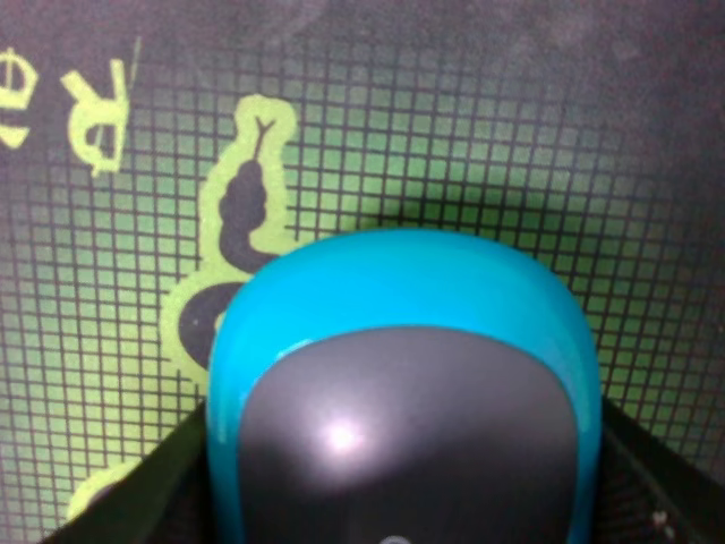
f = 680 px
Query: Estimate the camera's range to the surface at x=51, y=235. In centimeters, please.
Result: ~12.4 cm
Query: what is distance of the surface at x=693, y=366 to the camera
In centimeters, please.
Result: ~13.2 cm
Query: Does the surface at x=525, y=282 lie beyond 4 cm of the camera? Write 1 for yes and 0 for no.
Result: 1
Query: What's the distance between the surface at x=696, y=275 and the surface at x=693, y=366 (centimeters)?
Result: ~1.9 cm
